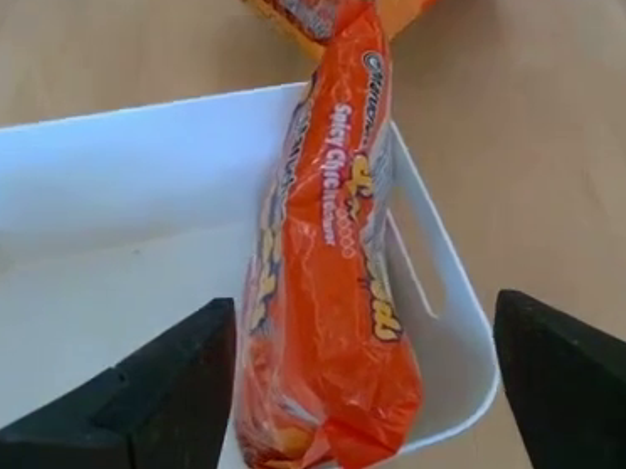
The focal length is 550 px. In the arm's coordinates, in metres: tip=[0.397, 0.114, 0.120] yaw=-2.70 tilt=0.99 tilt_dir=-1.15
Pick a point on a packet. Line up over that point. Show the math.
Packet: pixel (328, 397)
Going straight down, the gripper lands at: (351, 374)
Error right in the picture ~ -0.005 m
Error up in the picture ~ -0.004 m
Picture right, in the arm's axes = (cos(yaw), sin(yaw)) = (cos(-2.70), sin(-2.70)) = (-0.904, -0.427)
Picture up, in the arm's axes = (-sin(yaw), cos(yaw)) = (0.427, -0.904)
Move = error right * picture right + error up * picture up = -0.005 * (-0.904, -0.427) + (-0.004) * (0.427, -0.904) = (0.003, 0.006) m
New position = tip + move = (0.397, 0.114) + (0.003, 0.006) = (0.400, 0.120) m
Distance to move = sqrt(0.003**2 + 0.006**2) = 0.007 m
Lined up before moving (within 0.02 m)? 0.007 < 0.02, so yes
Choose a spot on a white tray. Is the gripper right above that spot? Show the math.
White tray: pixel (32, 239)
Going straight down, the gripper lands at: (351, 374)
Error right in the picture ~ -0.134 m
Error up in the picture ~ 0.095 m
Picture right, in the arm's axes = (cos(yaw), sin(yaw)) = (cos(-2.70), sin(-2.70)) = (-0.904, -0.427)
Picture up, in the arm's axes = (-sin(yaw), cos(yaw)) = (0.427, -0.904)
Move = error right * picture right + error up * picture up = -0.134 * (-0.904, -0.427) + 0.095 * (0.427, -0.904) = (0.162, -0.029) m
New position = tip + move = (0.397, 0.114) + (0.162, -0.029) = (0.559, 0.085) m
Distance to move = sqrt(0.162**2 + (-0.029)**2) = 0.165 m
Lined up (within 0.02 m)? 0.165 >= 0.02, so no
